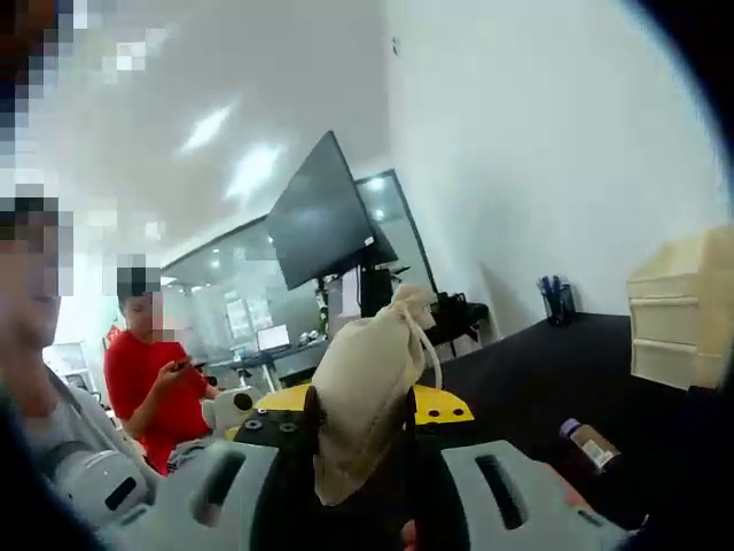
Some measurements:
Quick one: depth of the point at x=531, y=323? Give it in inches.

About 28.7 in.

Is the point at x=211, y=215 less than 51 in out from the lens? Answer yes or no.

No.

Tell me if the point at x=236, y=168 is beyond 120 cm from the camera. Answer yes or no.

Yes.

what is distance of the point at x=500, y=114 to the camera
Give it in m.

About 0.508 m.

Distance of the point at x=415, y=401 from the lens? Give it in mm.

About 91 mm.

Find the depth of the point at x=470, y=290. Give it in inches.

About 53.7 in.

